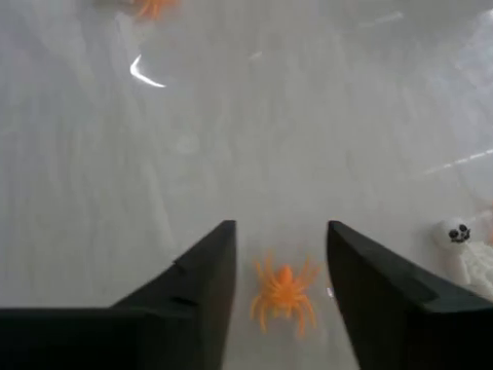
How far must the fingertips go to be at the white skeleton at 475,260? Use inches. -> 3 in
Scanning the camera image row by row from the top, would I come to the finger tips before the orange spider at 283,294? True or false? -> true
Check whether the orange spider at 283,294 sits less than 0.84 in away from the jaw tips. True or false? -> false
